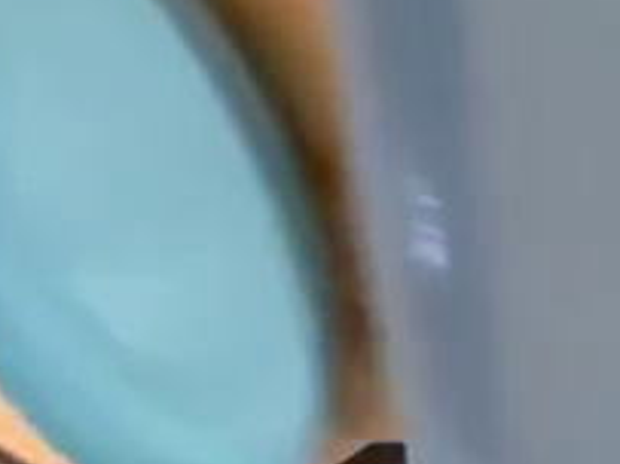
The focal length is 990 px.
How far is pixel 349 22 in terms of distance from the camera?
0.776ft

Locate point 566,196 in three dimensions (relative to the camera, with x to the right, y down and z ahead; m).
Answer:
(0.060, -0.009, 0.227)

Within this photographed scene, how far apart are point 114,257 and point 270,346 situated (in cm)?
8.1

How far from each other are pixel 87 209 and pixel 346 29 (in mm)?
165

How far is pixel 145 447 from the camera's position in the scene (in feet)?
1.304

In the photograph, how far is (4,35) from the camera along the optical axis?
354 mm

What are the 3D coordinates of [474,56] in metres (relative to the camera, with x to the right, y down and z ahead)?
(0.038, -0.040, 0.224)

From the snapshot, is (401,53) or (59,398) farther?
(59,398)

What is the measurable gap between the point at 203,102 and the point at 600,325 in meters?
0.132

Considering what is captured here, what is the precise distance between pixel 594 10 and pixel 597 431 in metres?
0.115

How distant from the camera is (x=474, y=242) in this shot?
0.248 meters

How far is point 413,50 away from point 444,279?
0.061m

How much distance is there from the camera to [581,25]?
0.667ft

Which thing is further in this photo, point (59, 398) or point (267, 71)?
point (59, 398)

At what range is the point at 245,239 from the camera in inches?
12.09

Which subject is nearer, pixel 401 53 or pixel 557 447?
pixel 401 53

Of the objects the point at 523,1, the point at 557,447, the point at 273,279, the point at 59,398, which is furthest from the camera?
the point at 59,398

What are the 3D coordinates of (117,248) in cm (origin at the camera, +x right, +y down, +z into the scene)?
(-6.6, 0.7, 37.2)

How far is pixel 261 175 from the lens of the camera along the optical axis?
0.850 feet

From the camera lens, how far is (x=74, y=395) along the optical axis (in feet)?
1.370

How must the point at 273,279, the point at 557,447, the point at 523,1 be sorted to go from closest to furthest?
1. the point at 523,1
2. the point at 557,447
3. the point at 273,279

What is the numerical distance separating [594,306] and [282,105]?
104mm

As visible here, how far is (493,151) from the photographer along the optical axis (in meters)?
0.234
